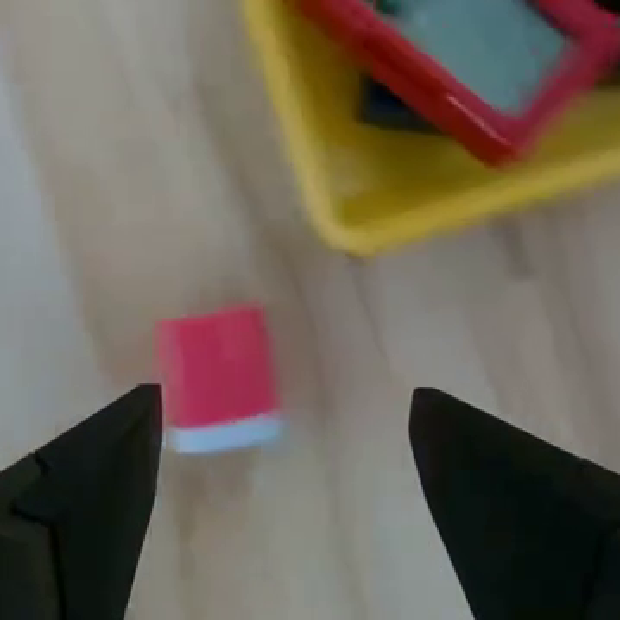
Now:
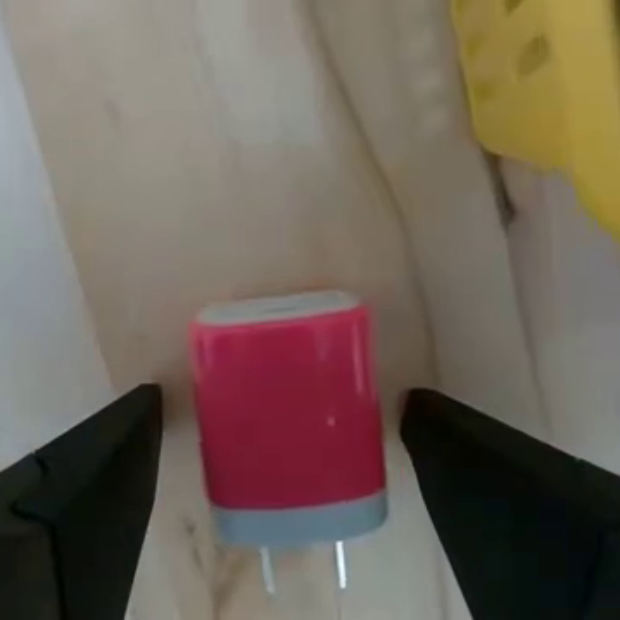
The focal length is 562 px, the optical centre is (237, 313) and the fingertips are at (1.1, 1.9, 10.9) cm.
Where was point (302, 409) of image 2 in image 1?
[228, 370]
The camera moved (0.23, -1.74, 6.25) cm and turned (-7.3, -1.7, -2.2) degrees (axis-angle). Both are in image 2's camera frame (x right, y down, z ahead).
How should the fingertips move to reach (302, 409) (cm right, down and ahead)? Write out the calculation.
In image 1: (228, 370)
Lens distortion: small
Without the rotation = (228, 370) rotated by (7.3, 1.7, 2.2) degrees = (244, 298)
Disparity in y = 298 − 409 = -111 px
Pixels from centre = 298 − 313 = -15 px
Depth = (focal length × move down − pixels from centre × move ahead) / disparity = (562 × (-1.74) − (-15) × 6.25) / (-111) = (-977.88 − (-93.75)) / (-111) = -884.13 / (-111) = 8.0 cm
Right of the camera = (x − centre x) × depth / focal length = (302 − 237) × 8.0 / 562 = 0.9 cm
Down from the camera = (y − centre y) × depth / focal length = (409 − 313) × 8.0 / 562 = 1.4 cm
From the fingertips = (right, down, depth) − fingertips = (0.9, 1.4, 8.0) − (1.1, 1.9, 10.9) = (-0.2, -0.5, -2.9) cm
Between the fingers? maybe
